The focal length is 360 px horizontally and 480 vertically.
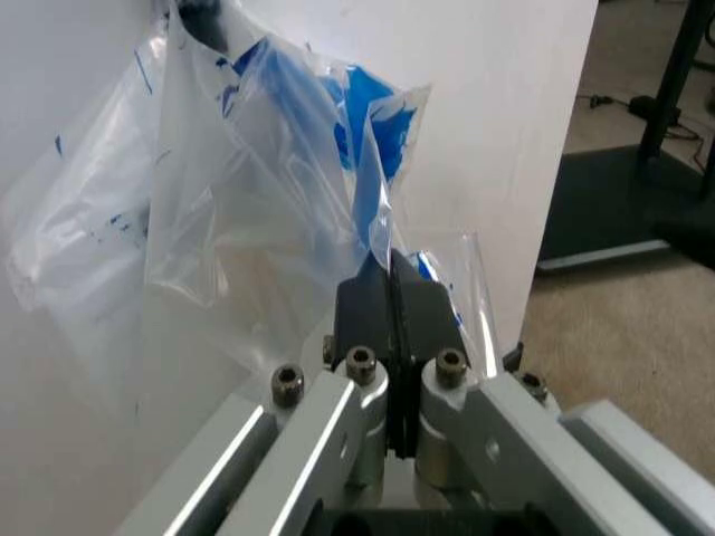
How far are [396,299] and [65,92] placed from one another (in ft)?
0.86

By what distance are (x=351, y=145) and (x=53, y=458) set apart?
371 mm

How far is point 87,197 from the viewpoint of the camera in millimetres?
223

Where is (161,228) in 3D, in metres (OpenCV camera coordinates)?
(-0.133, -0.022, 0.246)

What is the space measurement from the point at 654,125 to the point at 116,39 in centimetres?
152.2

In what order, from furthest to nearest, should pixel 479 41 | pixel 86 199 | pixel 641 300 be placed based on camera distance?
pixel 641 300 → pixel 479 41 → pixel 86 199

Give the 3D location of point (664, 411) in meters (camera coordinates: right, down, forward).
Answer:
(0.613, 0.209, 0.715)

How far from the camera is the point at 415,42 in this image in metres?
0.37

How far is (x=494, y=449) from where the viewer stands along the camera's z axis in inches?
2.96

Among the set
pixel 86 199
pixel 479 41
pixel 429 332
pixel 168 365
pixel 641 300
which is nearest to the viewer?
pixel 429 332

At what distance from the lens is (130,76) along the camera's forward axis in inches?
8.84

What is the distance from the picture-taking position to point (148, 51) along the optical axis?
22.7cm

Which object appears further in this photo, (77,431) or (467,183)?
(467,183)

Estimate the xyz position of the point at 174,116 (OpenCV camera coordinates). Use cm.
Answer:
(-12.0, -7.7, 23.8)

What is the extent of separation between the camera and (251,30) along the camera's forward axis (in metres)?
0.27

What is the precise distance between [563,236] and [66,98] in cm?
105.2

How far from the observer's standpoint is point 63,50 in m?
0.23

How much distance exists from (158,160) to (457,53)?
32.1 centimetres

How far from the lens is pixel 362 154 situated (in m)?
0.15

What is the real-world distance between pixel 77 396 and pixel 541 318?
0.91m

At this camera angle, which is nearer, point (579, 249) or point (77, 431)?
point (77, 431)

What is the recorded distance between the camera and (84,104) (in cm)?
25.0
